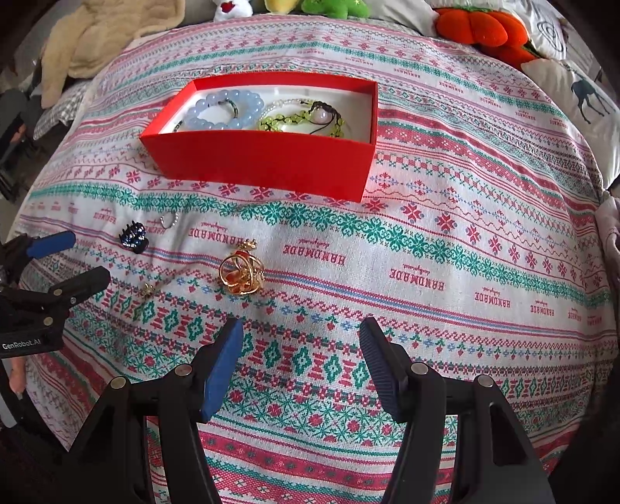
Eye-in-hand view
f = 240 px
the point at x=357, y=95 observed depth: 159mm
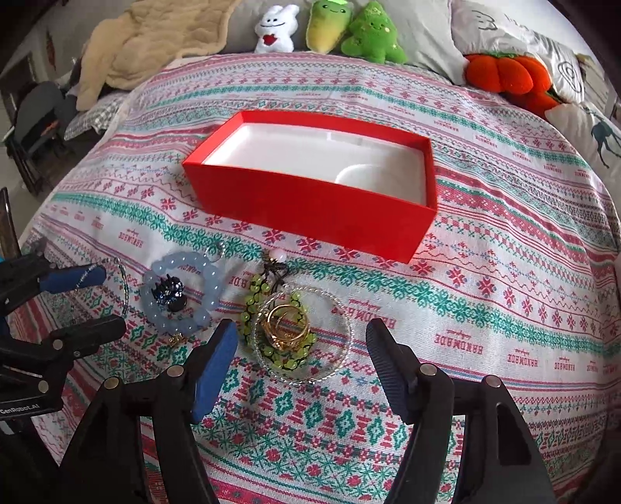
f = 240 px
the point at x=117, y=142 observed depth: 273mm
